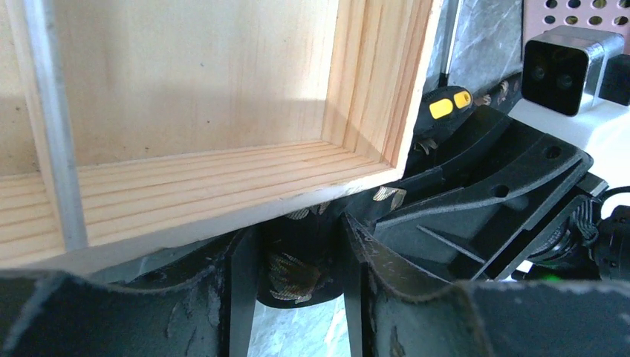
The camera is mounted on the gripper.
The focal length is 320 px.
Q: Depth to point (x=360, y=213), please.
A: It's 0.15 m away.
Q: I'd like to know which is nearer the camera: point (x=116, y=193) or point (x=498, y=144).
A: Pretty sure it's point (x=116, y=193).
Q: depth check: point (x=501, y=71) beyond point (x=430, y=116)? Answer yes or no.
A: yes
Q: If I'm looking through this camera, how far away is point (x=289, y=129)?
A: Point (x=289, y=129) sits about 0.14 m away.
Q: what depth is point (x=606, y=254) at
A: Its depth is about 0.20 m.
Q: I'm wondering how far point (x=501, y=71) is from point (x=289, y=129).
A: Around 0.26 m, point to point.
